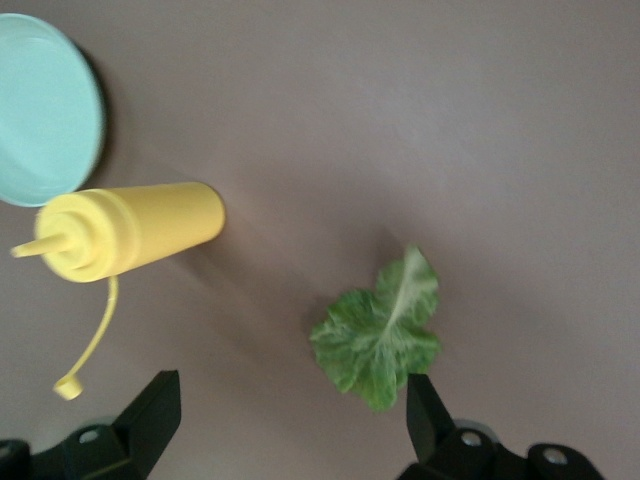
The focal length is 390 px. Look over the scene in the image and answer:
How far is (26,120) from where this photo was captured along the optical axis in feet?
1.426

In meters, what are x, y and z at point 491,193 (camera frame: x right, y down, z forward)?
(0.151, -0.043, 0.343)

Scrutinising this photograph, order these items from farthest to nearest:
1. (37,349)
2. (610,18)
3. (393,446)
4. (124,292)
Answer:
(37,349)
(124,292)
(393,446)
(610,18)

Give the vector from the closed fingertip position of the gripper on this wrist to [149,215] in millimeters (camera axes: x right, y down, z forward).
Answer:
(-119, -79, 126)

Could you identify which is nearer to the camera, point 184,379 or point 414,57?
point 414,57

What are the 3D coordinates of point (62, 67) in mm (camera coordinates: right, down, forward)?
(-278, -186, 410)

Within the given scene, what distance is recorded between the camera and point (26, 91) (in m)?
0.427

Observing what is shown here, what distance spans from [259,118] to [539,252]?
289 millimetres

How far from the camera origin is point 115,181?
1.410 feet

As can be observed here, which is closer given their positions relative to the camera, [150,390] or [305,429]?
[150,390]

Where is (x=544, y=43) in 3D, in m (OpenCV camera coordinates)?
(0.183, -0.163, 0.316)

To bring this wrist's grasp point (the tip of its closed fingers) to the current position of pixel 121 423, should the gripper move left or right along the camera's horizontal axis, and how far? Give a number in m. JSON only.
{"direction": "left", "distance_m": 0.049}

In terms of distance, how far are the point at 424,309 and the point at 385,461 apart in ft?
0.597

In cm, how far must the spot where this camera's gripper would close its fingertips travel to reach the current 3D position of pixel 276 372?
27.5

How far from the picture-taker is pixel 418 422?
12.8cm

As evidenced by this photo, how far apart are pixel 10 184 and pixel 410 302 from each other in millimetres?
467

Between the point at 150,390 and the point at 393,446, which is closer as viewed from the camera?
the point at 150,390

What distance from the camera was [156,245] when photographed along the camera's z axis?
0.979 ft

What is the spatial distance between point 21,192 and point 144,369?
0.250 metres

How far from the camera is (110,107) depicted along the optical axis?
1.363 ft

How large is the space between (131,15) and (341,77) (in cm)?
23.1

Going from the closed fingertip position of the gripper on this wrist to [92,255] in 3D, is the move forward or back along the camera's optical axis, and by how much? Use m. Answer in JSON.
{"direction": "forward", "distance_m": 0.085}

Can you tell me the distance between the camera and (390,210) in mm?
366

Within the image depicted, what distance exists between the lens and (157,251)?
30.4 cm

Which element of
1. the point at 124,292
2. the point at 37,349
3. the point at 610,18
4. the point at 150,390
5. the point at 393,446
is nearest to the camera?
the point at 150,390

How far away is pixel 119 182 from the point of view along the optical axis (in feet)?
1.406

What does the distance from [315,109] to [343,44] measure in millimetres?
62
